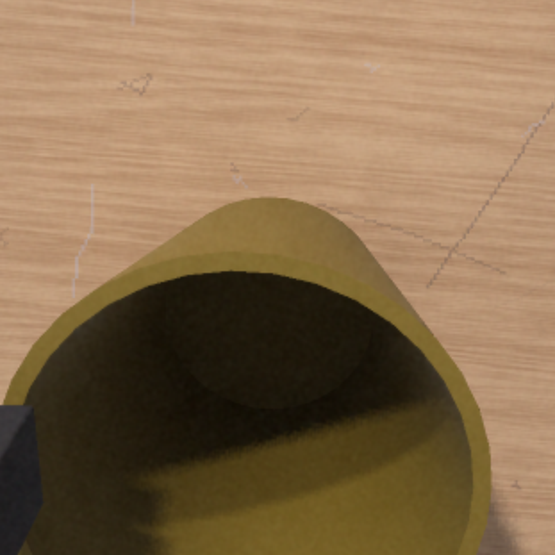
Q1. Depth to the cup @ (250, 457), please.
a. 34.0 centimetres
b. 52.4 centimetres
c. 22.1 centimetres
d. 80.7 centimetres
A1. c. 22.1 centimetres

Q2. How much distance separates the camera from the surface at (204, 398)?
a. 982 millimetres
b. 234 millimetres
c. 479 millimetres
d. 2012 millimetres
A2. b. 234 millimetres

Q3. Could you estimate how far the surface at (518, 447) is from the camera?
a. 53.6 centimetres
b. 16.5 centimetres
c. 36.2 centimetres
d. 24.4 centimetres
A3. d. 24.4 centimetres

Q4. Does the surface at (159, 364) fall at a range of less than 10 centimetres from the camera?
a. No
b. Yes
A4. a. No

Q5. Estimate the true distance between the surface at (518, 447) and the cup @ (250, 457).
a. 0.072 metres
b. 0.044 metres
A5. a. 0.072 metres

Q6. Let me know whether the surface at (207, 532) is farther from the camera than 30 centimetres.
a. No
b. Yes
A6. a. No

